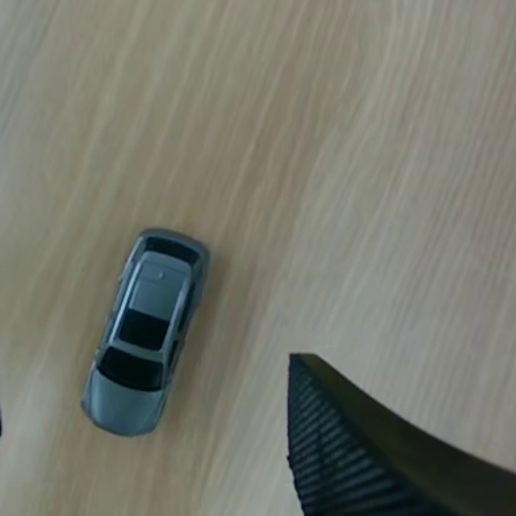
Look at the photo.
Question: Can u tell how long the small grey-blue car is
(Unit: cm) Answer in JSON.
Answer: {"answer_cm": 6.7}

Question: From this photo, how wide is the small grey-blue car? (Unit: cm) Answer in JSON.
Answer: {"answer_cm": 2.5}

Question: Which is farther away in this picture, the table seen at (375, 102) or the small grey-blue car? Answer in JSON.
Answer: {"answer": "table"}

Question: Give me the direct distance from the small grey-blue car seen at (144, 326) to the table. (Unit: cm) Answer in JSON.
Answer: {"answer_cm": 11.5}

